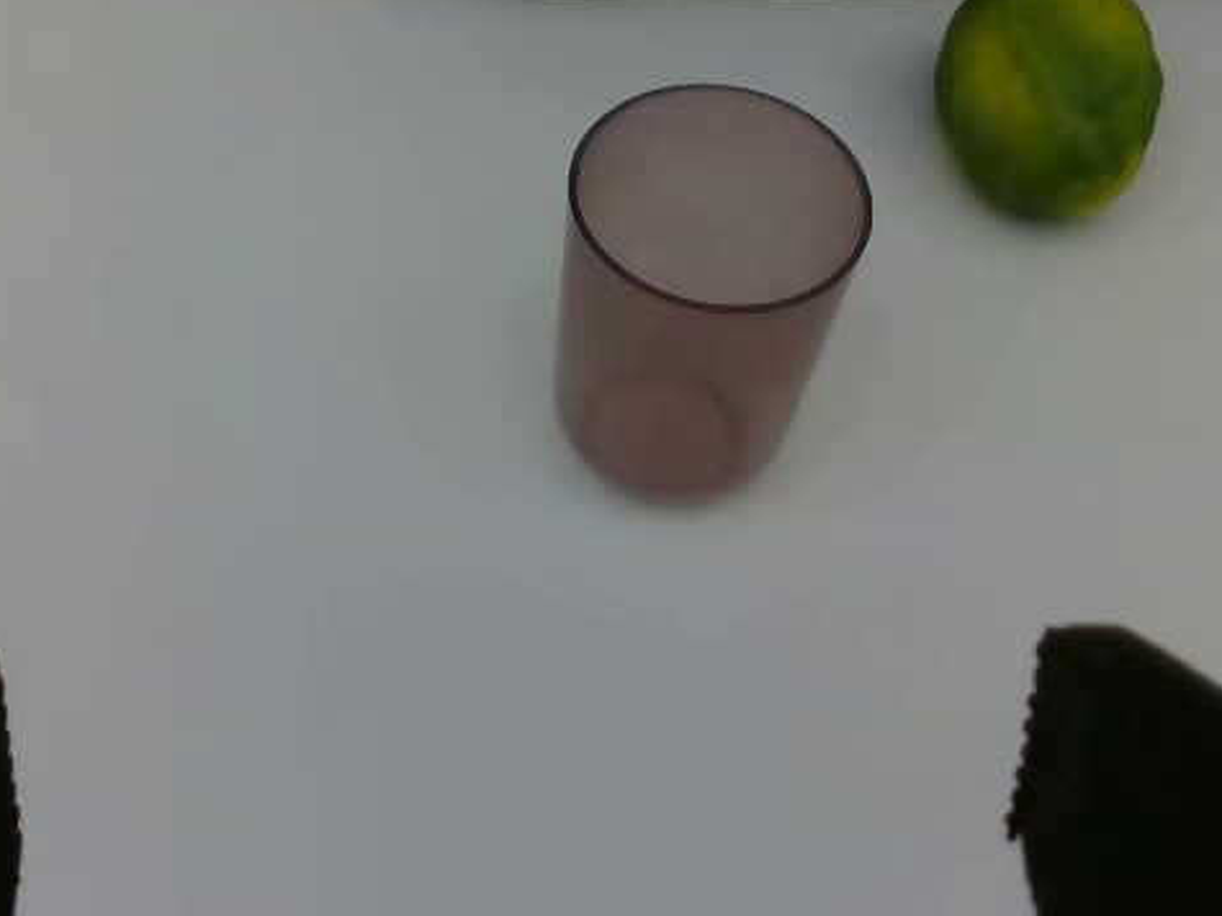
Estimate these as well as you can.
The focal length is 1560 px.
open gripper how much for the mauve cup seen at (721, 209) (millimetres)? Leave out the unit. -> 61
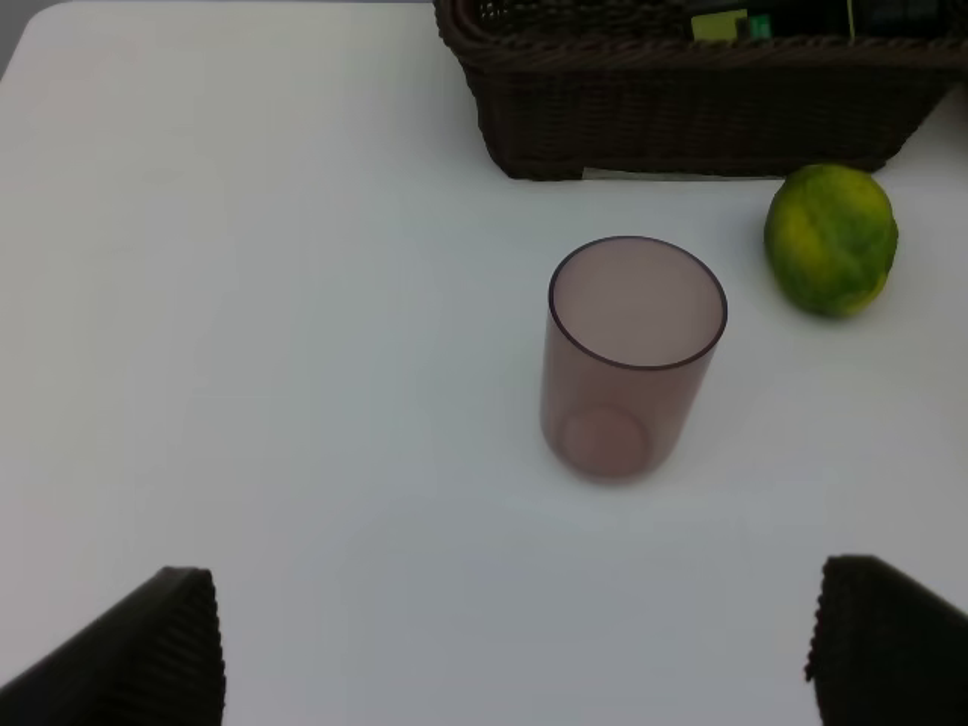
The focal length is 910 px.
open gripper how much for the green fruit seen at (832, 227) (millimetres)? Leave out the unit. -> 62
